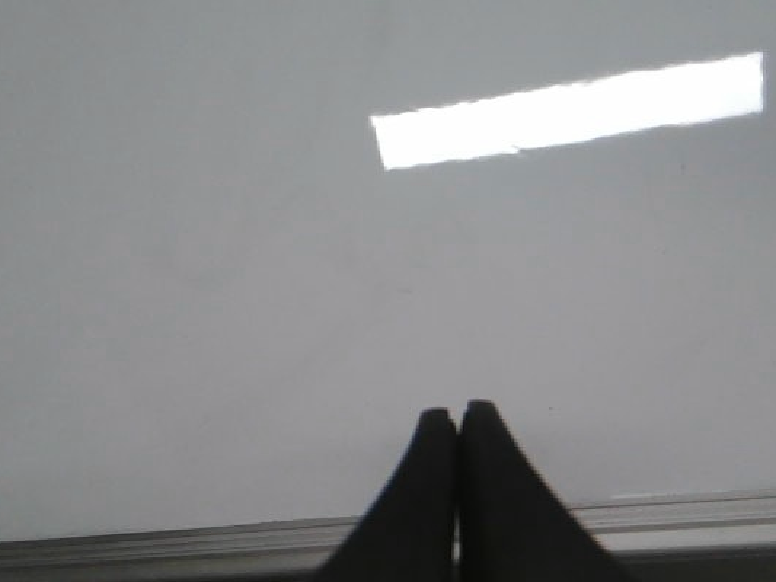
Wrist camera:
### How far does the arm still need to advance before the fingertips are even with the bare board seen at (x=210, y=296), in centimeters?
18.2 cm from the fingertips.

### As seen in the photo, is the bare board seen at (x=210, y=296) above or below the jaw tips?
The bare board seen at (x=210, y=296) appears above the jaw tips in the photo.

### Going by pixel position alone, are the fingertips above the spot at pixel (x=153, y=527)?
Yes.

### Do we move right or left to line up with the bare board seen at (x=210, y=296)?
Left.

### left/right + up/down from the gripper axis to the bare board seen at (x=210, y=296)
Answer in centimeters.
Shift 10.5 cm left and 4.8 cm down.

